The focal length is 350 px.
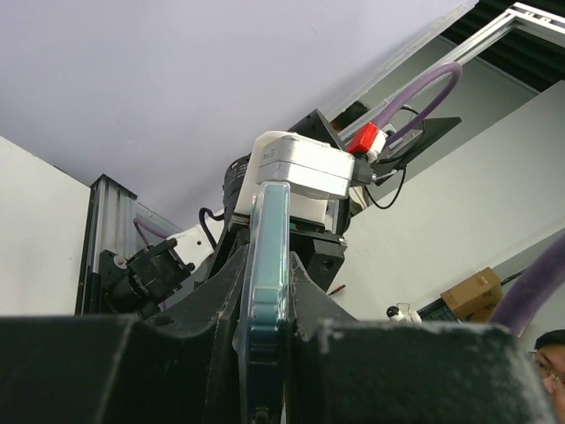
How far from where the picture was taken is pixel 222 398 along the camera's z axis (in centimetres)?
7.2

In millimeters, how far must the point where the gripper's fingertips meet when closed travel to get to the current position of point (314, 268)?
69

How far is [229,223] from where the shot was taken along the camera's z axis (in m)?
0.215

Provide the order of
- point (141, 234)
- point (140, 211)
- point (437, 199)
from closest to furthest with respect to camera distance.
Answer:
point (141, 234) → point (140, 211) → point (437, 199)

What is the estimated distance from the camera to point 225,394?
0.245 ft

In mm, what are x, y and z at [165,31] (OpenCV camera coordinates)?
(-207, -331, 618)

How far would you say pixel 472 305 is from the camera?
1.994 m

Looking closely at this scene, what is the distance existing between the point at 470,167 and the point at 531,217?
538 mm

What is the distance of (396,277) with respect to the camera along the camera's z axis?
229.6 cm

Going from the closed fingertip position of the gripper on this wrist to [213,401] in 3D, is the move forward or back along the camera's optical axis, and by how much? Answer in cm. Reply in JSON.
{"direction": "back", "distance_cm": 8.2}

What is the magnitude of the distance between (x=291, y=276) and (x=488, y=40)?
2.884 ft

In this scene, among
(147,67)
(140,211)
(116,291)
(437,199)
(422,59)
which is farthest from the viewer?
(422,59)

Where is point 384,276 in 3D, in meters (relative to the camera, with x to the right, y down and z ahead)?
(0.701, 0.412, 2.342)

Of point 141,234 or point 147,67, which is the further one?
point 141,234

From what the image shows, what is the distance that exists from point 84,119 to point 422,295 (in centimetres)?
207.3

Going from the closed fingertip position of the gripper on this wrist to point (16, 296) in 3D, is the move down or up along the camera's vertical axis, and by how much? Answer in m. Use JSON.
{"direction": "down", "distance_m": 0.086}

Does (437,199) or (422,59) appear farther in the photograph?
(422,59)

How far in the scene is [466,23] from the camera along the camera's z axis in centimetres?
293.1

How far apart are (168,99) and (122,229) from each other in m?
0.279

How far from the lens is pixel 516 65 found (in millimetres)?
2707

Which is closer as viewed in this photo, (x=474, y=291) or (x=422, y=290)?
(x=474, y=291)

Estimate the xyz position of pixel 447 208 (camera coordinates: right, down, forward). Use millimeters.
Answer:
(1142, -54, 2369)

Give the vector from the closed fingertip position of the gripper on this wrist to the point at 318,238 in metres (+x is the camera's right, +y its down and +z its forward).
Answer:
(0.028, -0.003, 0.066)

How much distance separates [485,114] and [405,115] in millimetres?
2309

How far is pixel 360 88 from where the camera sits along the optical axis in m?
0.866

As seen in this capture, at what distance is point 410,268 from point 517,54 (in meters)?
1.929

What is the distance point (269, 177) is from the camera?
0.574 feet
